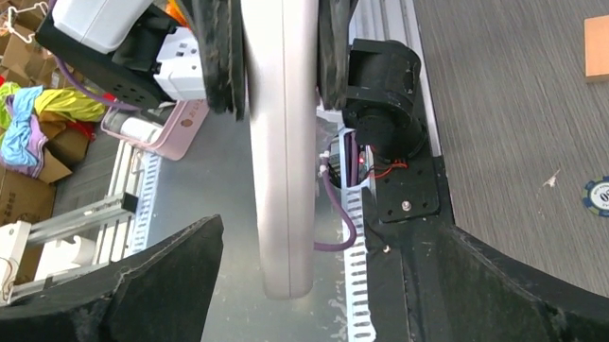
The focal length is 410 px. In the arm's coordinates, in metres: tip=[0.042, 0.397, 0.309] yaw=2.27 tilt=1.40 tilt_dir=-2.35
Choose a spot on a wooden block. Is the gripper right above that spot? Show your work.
Wooden block: at (599, 29)
Where the gripper would land: (326, 228)
Gap right in the image ≈ 0.180 m
Gap up in the image ≈ 0.293 m
Image right, in the arm's axes = (cos(yaw), sin(yaw)) = (cos(2.27), sin(2.27)) = (-0.644, 0.765)
Image up, in the arm's axes = (-sin(yaw), cos(yaw)) = (-0.765, -0.644)
Move = gap right · image right + gap up · image up = 0.180 · (-0.644, 0.765) + 0.293 · (-0.765, -0.644) = (-0.340, -0.051) m
Goal = tip + move = (0.042, 0.397) + (-0.340, -0.051) = (-0.298, 0.346) m
Distance to move = √((-0.340)² + (-0.051)²) = 0.344 m
Lined up (within 0.02 m)? 0.344 ≥ 0.02, so no
